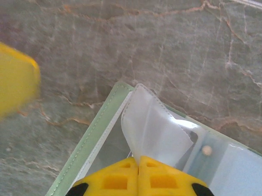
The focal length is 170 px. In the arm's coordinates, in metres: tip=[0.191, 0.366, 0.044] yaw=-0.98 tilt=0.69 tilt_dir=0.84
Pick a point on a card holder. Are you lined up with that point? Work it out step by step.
Card holder: pixel (84, 148)
Going straight down, the gripper lands at: (147, 158)
Error right in the picture ≈ -0.049 m
Error up in the picture ≈ 0.006 m
Picture right, in the arm's axes = (cos(yaw), sin(yaw)) = (cos(-0.98), sin(-0.98)) = (0.557, -0.830)
Picture up, in the arm's axes = (-sin(yaw), cos(yaw)) = (0.830, 0.557)
Move = error right × picture right + error up × picture up = -0.049 × (0.557, -0.830) + 0.006 × (0.830, 0.557) = (-0.022, 0.044) m
New position = tip + move = (0.191, 0.366) + (-0.022, 0.044) = (0.169, 0.410) m
Length of the move = √((-0.022)² + 0.044²) = 0.049 m
Lined up (within 0.02 m)? 0.049 ≥ 0.02, so no
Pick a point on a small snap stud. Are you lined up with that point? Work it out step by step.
Small snap stud: pixel (207, 149)
Going straight down, the gripper lands at: (147, 158)
Error right in the picture ≈ 0.041 m
Error up in the picture ≈ 0.007 m
Picture right, in the arm's axes = (cos(yaw), sin(yaw)) = (cos(-0.98), sin(-0.98)) = (0.557, -0.830)
Picture up, in the arm's axes = (-sin(yaw), cos(yaw)) = (0.830, 0.557)
Move = error right × picture right + error up × picture up = 0.041 × (0.557, -0.830) + 0.007 × (0.830, 0.557) = (0.029, -0.030) m
New position = tip + move = (0.191, 0.366) + (0.029, -0.030) = (0.220, 0.336) m
Length of the move = √(0.029² + (-0.030)²) = 0.042 m
Lined up (within 0.02 m)? 0.042 ≥ 0.02, so no
